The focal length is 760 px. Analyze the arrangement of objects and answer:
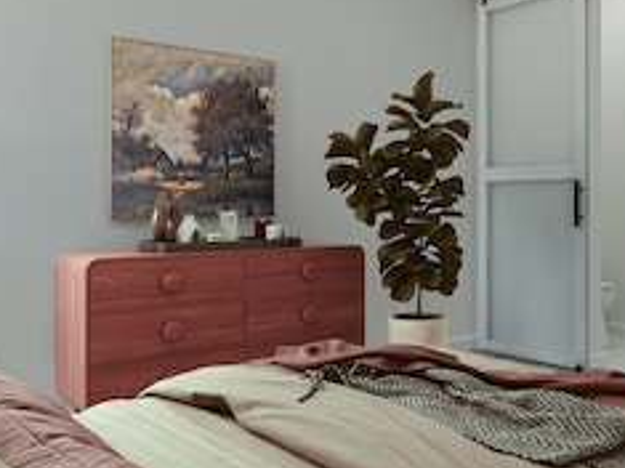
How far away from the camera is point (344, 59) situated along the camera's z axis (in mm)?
4577

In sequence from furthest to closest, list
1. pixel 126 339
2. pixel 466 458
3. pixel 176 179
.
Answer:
pixel 176 179, pixel 126 339, pixel 466 458

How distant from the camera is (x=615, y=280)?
18.8ft

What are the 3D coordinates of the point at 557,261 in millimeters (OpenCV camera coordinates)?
(1587, 178, 4672)

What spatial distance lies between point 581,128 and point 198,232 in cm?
235

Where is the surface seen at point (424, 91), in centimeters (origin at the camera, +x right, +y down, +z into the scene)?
(62, -78, 404)

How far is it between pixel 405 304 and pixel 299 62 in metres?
1.53

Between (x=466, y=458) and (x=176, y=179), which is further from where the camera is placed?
(x=176, y=179)

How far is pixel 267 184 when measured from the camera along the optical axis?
4310 mm

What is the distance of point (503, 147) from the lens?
199 inches

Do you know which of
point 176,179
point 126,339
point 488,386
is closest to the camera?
point 488,386

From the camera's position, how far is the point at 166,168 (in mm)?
3990

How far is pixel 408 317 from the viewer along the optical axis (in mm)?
4126

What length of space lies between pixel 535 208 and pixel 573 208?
33 cm

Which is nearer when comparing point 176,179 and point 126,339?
point 126,339

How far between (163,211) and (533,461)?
8.69 feet

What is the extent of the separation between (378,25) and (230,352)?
2.28m

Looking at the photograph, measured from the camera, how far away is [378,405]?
5.97 feet

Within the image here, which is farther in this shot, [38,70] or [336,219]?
[336,219]

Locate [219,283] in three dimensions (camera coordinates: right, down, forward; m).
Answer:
(-0.39, 0.22, 3.63)

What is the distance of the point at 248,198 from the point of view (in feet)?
13.9

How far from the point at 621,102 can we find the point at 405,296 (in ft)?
9.03

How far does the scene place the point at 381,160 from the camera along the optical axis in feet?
13.2
